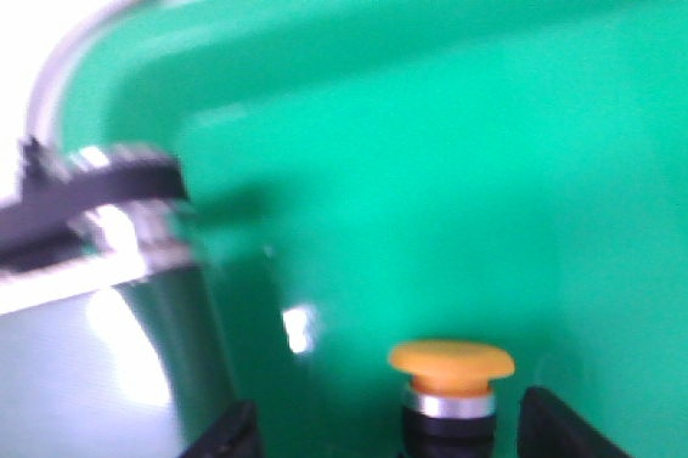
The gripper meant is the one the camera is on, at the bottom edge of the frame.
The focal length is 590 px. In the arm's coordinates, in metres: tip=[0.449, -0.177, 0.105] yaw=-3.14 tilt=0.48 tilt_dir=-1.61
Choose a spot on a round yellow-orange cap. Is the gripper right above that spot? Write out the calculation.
Round yellow-orange cap: pixel (446, 367)
Where the gripper would land: (389, 404)
Offset right in the picture ≈ 0.016 m
Offset up in the picture ≈ 0.013 m
Picture right, in the arm's axes = (cos(yaw), sin(yaw)) = (cos(-3.14), sin(-3.14)) = (-1.000, -0.002)
Picture up, in the arm's axes = (-sin(yaw), cos(yaw)) = (0.002, -1.000)
Move = offset right * picture right + offset up * picture up = 0.016 * (-1.000, -0.002) + 0.013 * (0.002, -1.000) = (-0.016, -0.013) m
New position = tip + move = (0.449, -0.177) + (-0.016, -0.013) = (0.433, -0.190) m
Length of the move = sqrt((-0.016)^2 + (-0.013)^2) = 0.021 m
Lined up (within 0.02 m)? 0.021 >= 0.02, so no
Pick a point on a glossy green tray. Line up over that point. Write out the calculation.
Glossy green tray: pixel (539, 179)
Where the gripper would land: (389, 404)
Offset right in the picture ≈ 0.053 m
Offset up in the picture ≈ 0.075 m
Picture right, in the arm's axes = (cos(yaw), sin(yaw)) = (cos(-3.14), sin(-3.14)) = (-1.000, -0.002)
Picture up, in the arm's axes = (-sin(yaw), cos(yaw)) = (0.002, -1.000)
Move = offset right * picture right + offset up * picture up = 0.053 * (-1.000, -0.002) + 0.075 * (0.002, -1.000) = (-0.053, -0.075) m
New position = tip + move = (0.449, -0.177) + (-0.053, -0.075) = (0.396, -0.252) m
Length of the move = sqrt((-0.053)^2 + (-0.075)^2) = 0.092 m
Already lined up (within 0.02 m)? 0.092 >= 0.02, so no
